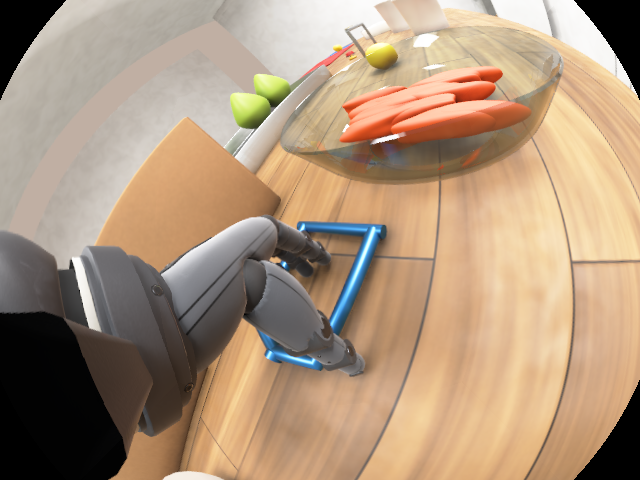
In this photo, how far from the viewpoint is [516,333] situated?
8.4 cm

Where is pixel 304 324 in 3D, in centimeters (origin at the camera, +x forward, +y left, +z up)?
(9.3, 0.7, -4.0)

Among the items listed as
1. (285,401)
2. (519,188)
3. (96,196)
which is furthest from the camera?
(96,196)

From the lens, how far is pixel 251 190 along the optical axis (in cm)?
31.6

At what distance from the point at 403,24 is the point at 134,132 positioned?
19.948ft

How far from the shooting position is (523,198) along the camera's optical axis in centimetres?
11.8

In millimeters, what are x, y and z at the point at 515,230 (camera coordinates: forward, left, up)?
(115, -154, 7)

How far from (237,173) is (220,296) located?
280mm

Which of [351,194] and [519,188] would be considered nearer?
[519,188]

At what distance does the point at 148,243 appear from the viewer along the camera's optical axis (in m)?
0.202

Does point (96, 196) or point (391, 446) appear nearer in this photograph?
point (391, 446)

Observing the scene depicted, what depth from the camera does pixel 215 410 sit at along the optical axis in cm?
19.7

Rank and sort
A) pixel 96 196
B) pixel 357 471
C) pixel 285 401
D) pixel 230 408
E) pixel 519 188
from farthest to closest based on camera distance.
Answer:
pixel 96 196 → pixel 230 408 → pixel 285 401 → pixel 519 188 → pixel 357 471

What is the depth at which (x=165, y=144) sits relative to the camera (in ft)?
0.684

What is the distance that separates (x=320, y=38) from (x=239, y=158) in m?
5.315

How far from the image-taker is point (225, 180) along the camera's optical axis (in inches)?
11.11

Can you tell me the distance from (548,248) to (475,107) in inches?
5.39

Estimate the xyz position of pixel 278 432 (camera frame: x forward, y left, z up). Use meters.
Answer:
(0.140, 0.040, -0.186)

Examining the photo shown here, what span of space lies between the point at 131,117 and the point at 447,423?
22.246 feet

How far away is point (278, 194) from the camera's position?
15.28 inches

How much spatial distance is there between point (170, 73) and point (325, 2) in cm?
477.1

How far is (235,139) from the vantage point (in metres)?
1.091
